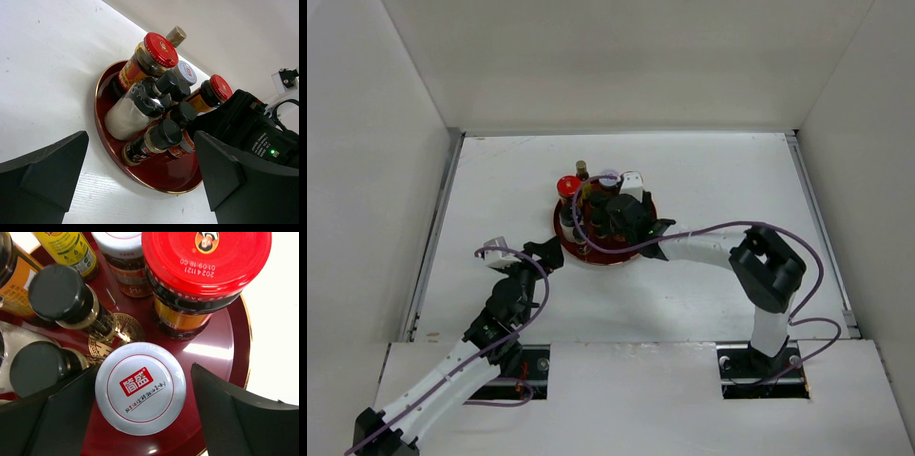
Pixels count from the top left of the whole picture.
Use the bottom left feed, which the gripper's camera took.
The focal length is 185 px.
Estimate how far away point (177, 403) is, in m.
0.12
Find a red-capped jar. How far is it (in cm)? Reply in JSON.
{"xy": [206, 260], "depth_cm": 9.0}
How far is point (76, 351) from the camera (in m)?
0.15
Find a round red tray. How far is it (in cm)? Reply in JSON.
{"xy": [227, 339], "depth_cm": 21.7}
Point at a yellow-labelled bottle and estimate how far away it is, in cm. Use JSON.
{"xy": [70, 248], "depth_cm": 17.8}
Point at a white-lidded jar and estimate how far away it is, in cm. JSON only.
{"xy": [140, 388], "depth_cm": 11.9}
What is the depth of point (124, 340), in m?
0.22
